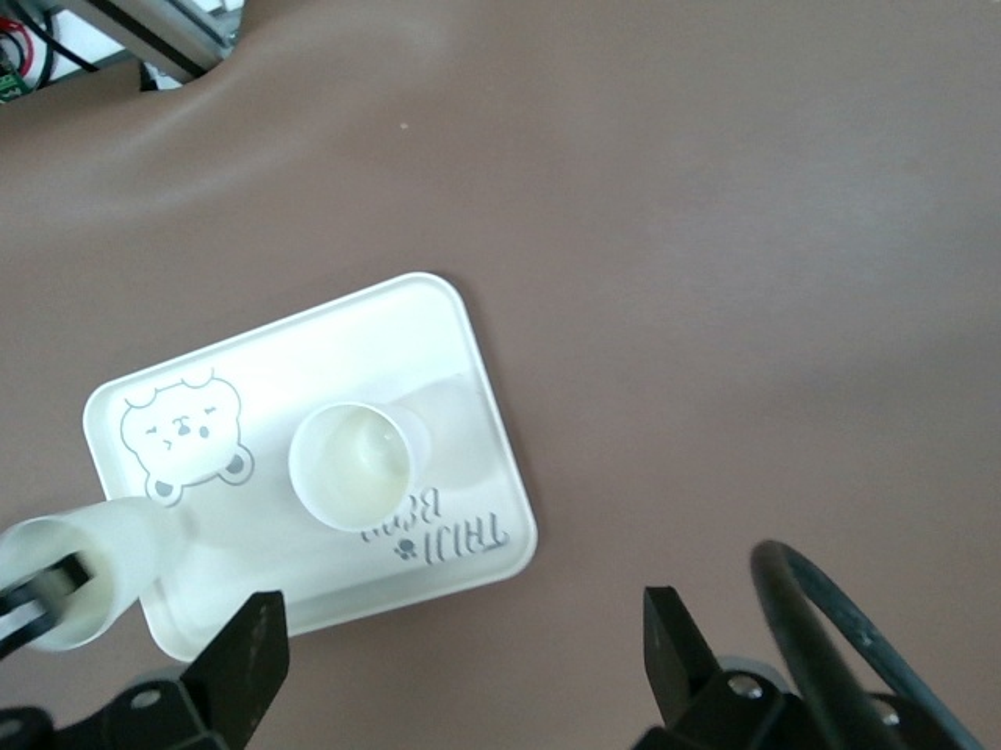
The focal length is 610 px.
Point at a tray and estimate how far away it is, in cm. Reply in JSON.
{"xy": [193, 430], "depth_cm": 45.3}
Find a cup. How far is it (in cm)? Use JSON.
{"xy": [355, 453], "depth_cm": 43.7}
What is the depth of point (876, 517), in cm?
39.3
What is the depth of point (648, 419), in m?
0.411
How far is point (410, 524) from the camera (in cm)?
43.5
